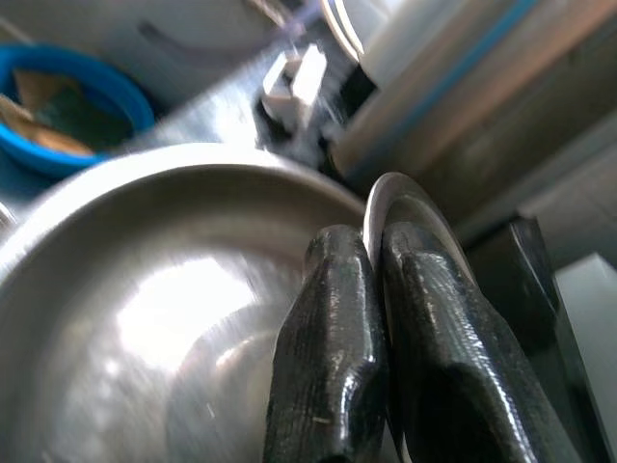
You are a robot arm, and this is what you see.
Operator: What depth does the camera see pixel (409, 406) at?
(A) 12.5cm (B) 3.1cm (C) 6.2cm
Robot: C
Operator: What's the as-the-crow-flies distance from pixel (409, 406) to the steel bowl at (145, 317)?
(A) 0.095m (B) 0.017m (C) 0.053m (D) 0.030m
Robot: A
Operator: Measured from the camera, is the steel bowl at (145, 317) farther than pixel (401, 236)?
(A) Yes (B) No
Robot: A
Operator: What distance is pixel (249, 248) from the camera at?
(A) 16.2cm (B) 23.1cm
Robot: A
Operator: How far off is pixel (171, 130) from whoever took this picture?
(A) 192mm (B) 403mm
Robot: A
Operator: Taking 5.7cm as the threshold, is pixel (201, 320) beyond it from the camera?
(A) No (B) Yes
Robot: B
